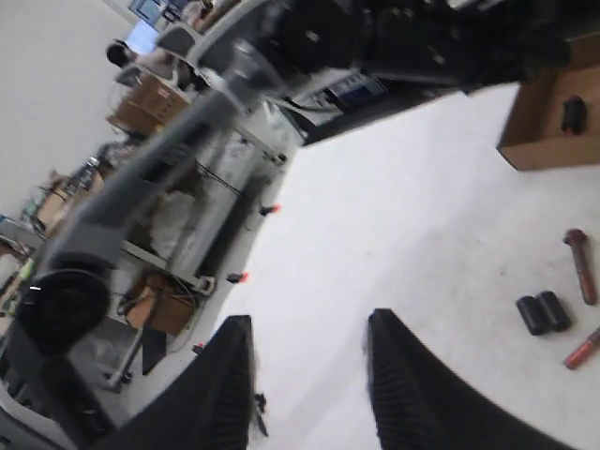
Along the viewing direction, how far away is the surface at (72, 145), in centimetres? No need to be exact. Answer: 398 cm
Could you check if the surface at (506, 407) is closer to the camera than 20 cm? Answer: nope
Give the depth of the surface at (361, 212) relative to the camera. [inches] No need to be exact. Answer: 29 in
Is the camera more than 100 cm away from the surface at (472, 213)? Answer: nope
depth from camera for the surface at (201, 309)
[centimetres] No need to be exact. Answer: 268 cm
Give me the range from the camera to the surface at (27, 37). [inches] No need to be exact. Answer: 154 in
